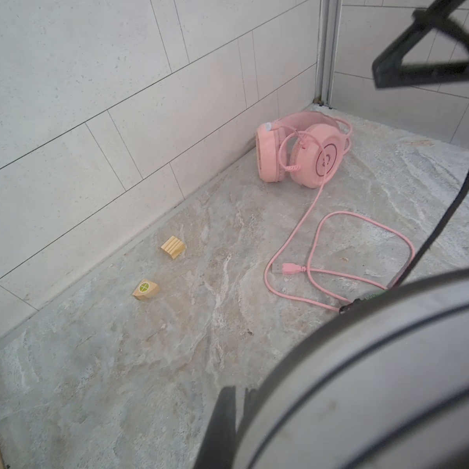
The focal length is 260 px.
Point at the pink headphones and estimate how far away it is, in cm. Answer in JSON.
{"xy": [322, 145], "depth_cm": 42.1}
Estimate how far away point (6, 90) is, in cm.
31.3
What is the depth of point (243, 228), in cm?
47.1
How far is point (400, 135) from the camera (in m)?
0.546
